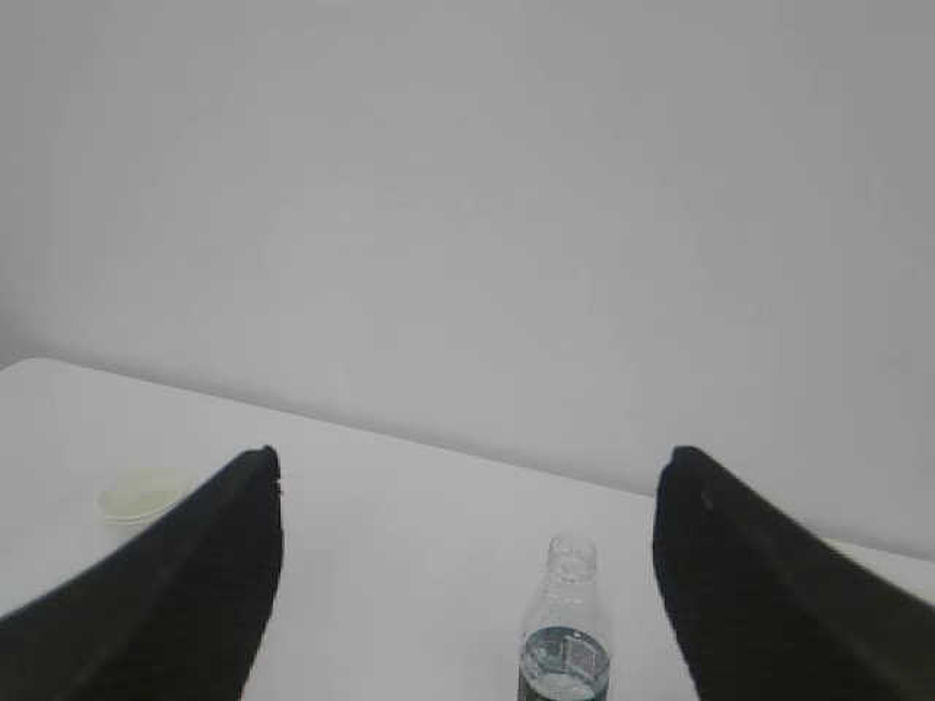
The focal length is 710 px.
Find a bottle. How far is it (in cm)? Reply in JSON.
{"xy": [566, 621], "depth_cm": 44.5}
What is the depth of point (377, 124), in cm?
68.9
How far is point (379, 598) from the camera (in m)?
0.624
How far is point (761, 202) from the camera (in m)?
0.601
